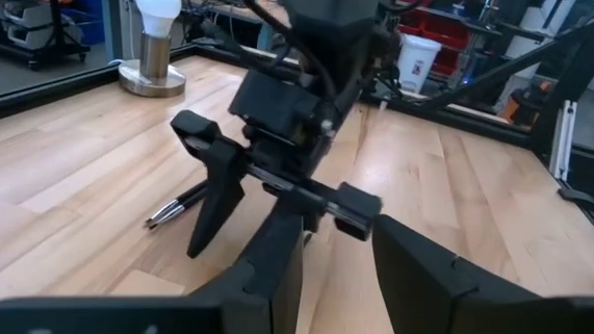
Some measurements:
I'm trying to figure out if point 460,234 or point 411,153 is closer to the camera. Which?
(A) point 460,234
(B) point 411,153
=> (A) point 460,234
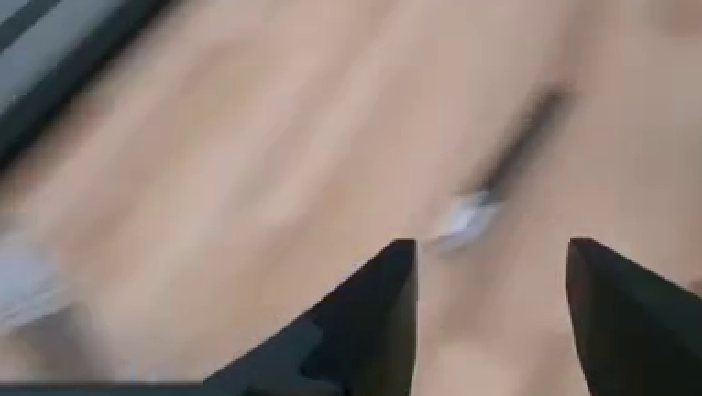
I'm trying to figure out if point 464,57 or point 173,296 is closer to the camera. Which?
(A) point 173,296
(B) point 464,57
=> (A) point 173,296
